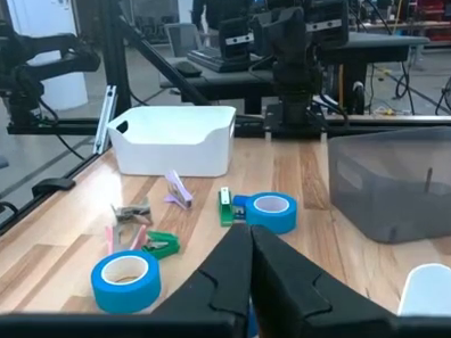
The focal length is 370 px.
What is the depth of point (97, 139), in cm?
72.7
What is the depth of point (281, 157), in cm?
65.1
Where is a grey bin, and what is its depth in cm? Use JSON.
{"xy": [431, 202], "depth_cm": 38.0}
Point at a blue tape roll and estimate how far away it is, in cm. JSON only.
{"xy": [124, 297], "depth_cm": 31.7}
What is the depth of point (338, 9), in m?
0.51
